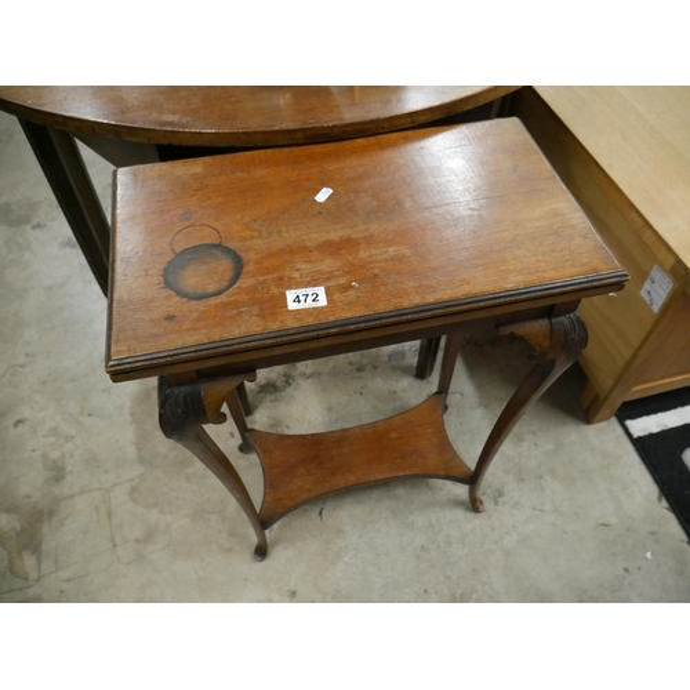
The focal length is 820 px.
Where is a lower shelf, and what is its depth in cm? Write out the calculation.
Position in the image: (356, 458)
Opposite edges: (265, 475), (447, 439)
Size in the image = sqrt((447 - 265)^2 + (475 - 439)^2) = 186 px
Actual size: about 32.2 cm
Distance = focal length * actual size / size in the image = 820 * 32.2 / 186 = 142.0 cm
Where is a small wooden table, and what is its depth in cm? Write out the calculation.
Position in the image: (342, 289)
Opposite edges: (111, 330), (599, 243)
Size in the image = sqrt((599 - 111)^2 + (330 - 243)^2) = 496 px
Actual size: about 61.0 cm
Distance = focal length * actual size / size in the image = 820 * 61.0 / 496 = 100.8 cm
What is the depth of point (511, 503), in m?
1.470
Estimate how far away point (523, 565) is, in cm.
139.9
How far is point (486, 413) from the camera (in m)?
1.589
